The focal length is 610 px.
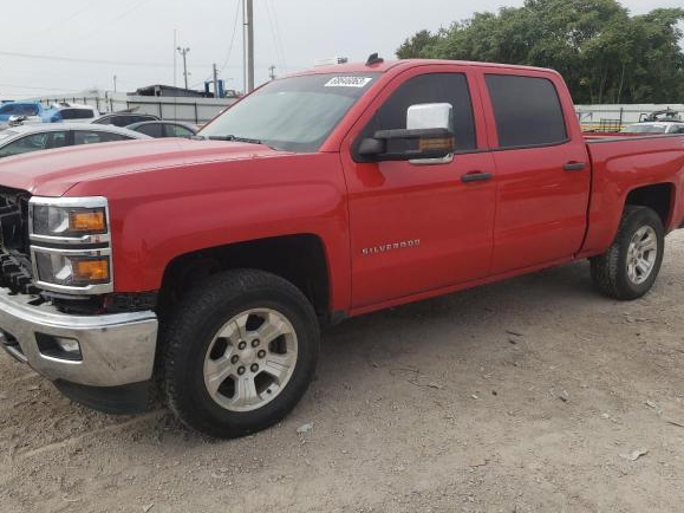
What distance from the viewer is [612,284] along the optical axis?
525cm

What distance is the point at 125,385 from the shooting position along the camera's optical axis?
2732 mm

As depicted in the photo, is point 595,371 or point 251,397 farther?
point 595,371

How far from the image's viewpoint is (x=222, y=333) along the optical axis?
2930 millimetres

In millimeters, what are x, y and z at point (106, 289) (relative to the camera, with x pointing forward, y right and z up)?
(2562, -992, -137)

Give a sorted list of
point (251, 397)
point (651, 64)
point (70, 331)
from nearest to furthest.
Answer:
1. point (70, 331)
2. point (251, 397)
3. point (651, 64)

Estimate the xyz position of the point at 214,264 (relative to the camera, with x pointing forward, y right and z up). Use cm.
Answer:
(320, -67, -4)

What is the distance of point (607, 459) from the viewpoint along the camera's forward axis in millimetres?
2993

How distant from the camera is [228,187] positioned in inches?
112

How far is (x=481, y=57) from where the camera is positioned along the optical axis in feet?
141

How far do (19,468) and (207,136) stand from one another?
2.18m

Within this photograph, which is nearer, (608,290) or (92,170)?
(92,170)

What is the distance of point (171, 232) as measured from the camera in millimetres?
2652

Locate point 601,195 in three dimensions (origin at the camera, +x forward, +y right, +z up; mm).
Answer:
(4723, 2004, 470)

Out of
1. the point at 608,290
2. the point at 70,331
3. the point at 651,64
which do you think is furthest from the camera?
the point at 651,64

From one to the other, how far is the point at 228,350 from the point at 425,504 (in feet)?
3.78

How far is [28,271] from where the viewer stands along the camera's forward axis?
9.97 ft

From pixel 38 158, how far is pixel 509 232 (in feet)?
9.59

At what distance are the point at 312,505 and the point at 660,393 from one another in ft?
7.65

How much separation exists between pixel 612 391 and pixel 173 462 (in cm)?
257

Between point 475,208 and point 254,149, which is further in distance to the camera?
point 475,208

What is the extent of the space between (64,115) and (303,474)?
20.8 meters

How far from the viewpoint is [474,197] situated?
3.83 metres
